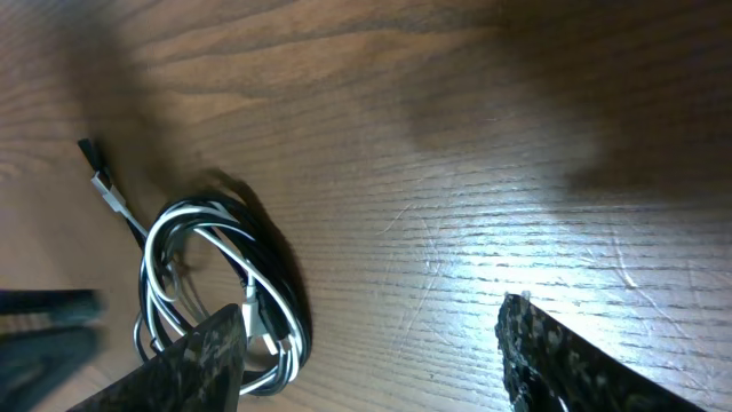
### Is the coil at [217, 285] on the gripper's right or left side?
Left

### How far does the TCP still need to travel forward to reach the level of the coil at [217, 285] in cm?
12 centimeters

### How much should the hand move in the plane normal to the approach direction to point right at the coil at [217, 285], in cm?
Left: 9 centimeters, down: 7 centimeters

